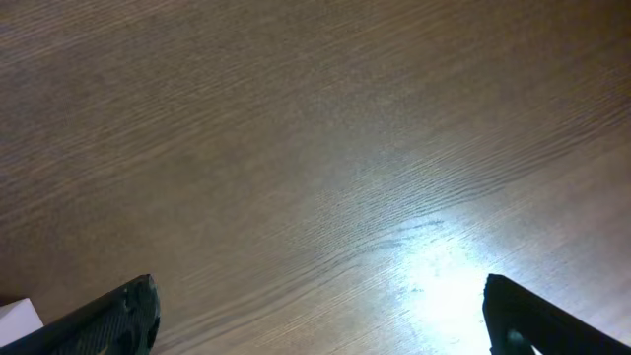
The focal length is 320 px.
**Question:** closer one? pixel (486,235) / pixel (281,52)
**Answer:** pixel (281,52)

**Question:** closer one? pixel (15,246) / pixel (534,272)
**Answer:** pixel (15,246)

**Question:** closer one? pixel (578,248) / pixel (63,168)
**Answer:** pixel (63,168)

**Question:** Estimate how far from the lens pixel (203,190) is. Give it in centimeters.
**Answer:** about 27.2 cm

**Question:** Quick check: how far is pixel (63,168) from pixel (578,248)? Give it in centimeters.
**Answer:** about 52.9 cm

